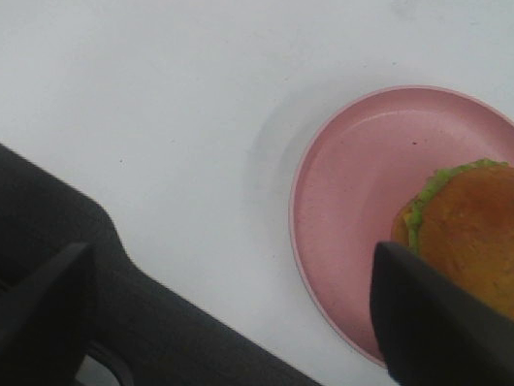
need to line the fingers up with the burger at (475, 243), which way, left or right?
Hmm, right.
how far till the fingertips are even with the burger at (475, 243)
5 in more.
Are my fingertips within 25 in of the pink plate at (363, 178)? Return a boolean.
true
